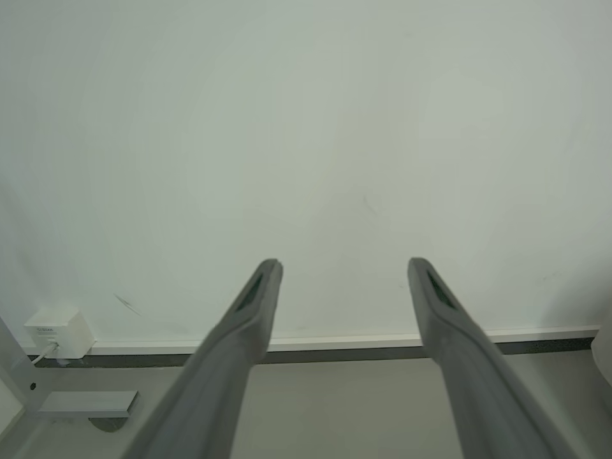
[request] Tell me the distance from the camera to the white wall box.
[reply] 0.606 m
